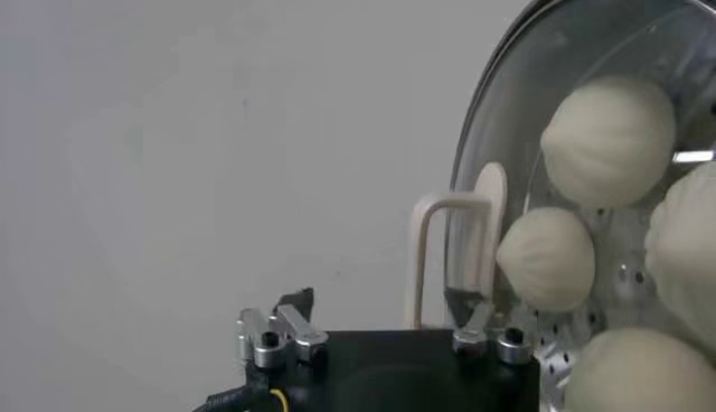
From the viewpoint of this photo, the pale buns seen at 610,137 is 19.4 centimetres away.
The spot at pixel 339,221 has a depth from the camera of 50.3 centimetres.
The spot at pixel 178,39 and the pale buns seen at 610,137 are 51.5 centimetres apart.
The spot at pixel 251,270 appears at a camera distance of 50.4 centimetres.
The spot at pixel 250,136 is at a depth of 49.5 centimetres.
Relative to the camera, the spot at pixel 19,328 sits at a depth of 50.2 centimetres.
